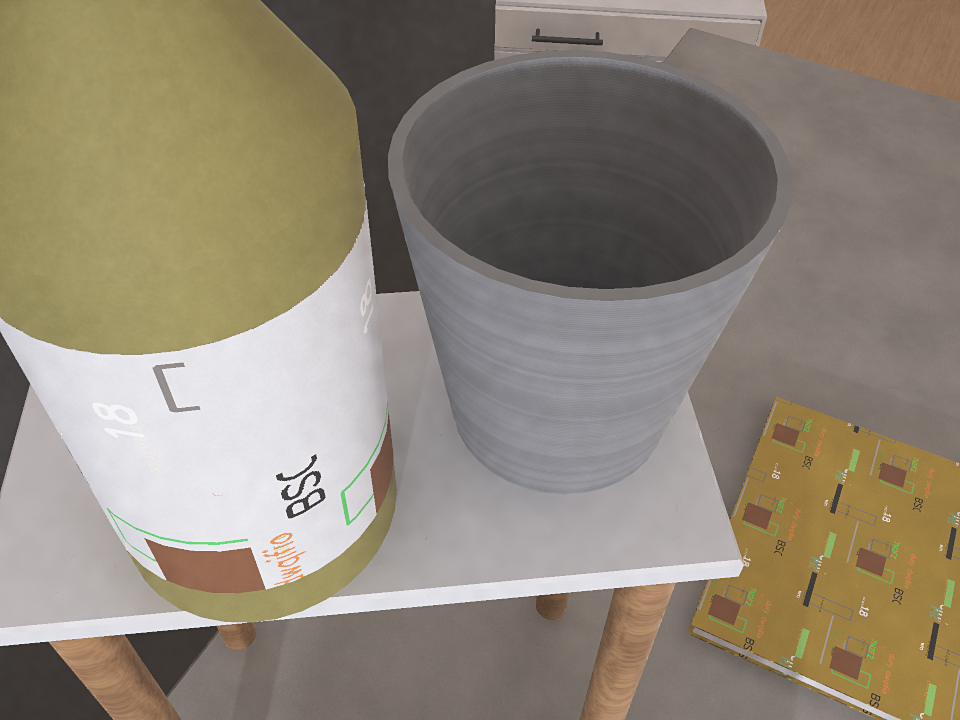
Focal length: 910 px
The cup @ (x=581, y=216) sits 24.2 cm from the camera.
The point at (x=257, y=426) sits 15.9 cm from the camera.
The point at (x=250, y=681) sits 41.2 cm from the camera.
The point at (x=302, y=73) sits 14.1 cm from the camera.
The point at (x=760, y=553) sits 44.6 cm from the camera.
